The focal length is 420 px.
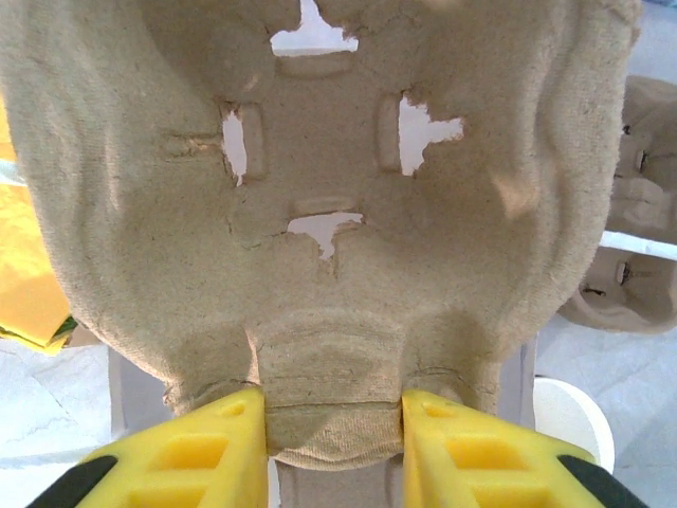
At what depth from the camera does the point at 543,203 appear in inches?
2.90

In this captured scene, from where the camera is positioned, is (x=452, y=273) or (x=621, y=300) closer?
(x=452, y=273)

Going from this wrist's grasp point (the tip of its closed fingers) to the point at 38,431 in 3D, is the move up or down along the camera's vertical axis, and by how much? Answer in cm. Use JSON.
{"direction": "down", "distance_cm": 12.5}

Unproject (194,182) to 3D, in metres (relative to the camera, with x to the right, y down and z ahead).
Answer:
(-0.028, -0.015, 0.084)

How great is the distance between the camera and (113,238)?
0.076 m

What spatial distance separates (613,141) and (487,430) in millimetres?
54

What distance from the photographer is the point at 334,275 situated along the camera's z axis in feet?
0.277

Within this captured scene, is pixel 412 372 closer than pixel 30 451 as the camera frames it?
Yes

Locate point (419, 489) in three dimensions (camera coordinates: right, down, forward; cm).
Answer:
(1.4, 3.7, 6.6)

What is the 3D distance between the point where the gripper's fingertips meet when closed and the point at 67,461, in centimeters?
40.1

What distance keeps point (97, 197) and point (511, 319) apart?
0.080 metres

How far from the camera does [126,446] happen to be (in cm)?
6.5

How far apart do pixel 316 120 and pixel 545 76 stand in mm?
43

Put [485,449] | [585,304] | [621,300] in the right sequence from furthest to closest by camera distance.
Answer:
1. [621,300]
2. [585,304]
3. [485,449]

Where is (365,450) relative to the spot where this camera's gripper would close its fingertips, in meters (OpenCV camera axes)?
(0.006, 0.006, -0.006)

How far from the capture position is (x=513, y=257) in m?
0.079

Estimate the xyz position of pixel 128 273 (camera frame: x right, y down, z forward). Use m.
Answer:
(-0.039, 0.003, 0.078)

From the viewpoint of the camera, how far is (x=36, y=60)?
0.218 feet

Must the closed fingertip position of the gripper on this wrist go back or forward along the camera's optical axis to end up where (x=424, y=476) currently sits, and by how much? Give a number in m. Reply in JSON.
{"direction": "back", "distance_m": 0.031}

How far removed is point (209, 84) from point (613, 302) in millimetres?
382

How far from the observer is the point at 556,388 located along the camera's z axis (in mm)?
264

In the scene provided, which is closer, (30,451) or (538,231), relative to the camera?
(538,231)

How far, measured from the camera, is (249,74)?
0.085 m

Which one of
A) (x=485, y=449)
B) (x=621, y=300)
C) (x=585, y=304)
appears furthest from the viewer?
(x=621, y=300)

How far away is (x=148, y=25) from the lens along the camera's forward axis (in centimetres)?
7.4

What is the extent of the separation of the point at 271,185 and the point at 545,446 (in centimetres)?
7.0

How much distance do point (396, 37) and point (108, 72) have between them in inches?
2.14
